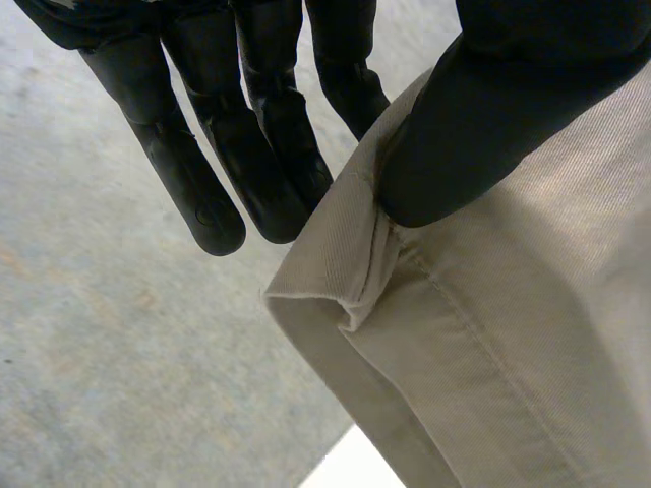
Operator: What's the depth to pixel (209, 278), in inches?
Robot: I'd say 26.4 inches.
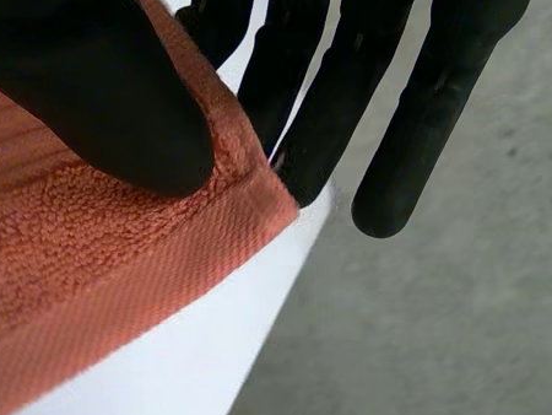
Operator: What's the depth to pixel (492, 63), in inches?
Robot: I'd say 21.0 inches.
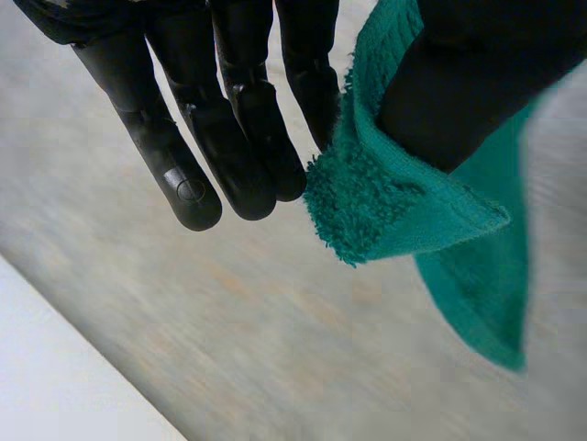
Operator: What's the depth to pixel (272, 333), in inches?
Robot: I'd say 20.7 inches.
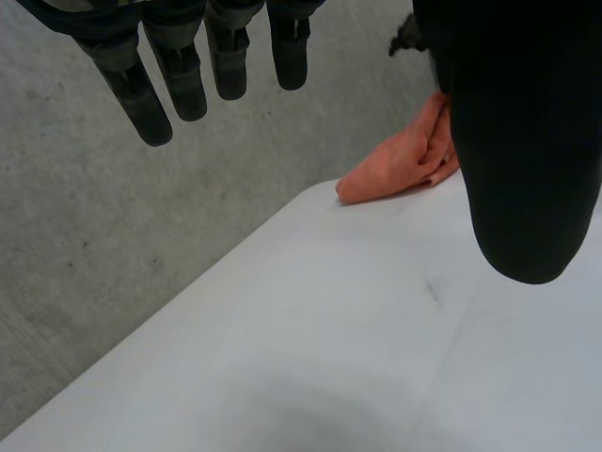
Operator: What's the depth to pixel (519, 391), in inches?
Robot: I'd say 8.8 inches.
